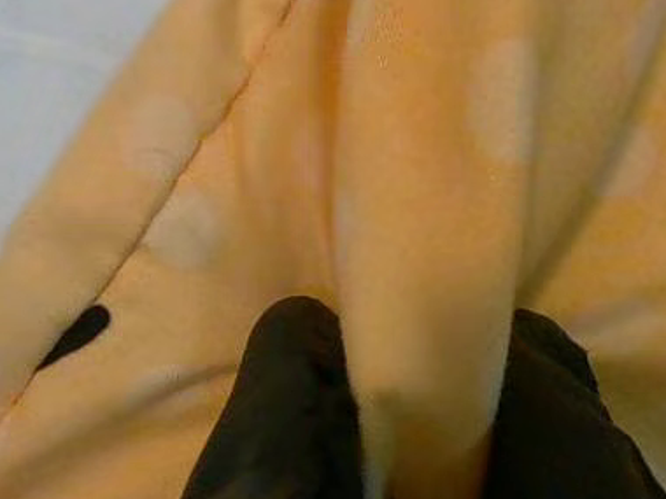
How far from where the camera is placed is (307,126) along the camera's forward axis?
0.292 feet

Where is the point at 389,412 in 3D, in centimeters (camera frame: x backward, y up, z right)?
(-6.4, -1.5, 0.5)

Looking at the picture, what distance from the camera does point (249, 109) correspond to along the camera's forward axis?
3.73 inches

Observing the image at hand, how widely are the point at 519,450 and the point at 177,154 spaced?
0.059 metres

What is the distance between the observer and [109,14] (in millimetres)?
103

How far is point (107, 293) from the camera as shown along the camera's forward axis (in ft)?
0.318

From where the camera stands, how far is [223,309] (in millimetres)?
95

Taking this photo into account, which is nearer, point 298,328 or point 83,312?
point 298,328

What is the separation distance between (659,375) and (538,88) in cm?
4.2

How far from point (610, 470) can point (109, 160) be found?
0.070m

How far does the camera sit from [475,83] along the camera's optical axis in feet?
0.225

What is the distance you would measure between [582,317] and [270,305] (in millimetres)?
39

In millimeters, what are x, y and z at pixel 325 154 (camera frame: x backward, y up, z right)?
(-86, 11, -1)

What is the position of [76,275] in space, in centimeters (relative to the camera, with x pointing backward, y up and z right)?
(-9.6, -0.4, -3.4)

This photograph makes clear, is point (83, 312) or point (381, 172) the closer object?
point (381, 172)

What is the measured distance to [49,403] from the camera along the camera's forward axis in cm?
9.6

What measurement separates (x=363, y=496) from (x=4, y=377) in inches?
2.28

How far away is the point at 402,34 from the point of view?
0.071 metres

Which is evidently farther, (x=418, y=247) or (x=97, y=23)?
(x=97, y=23)

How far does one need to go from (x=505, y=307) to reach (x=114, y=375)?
53 mm

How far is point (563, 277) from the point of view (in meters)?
0.089
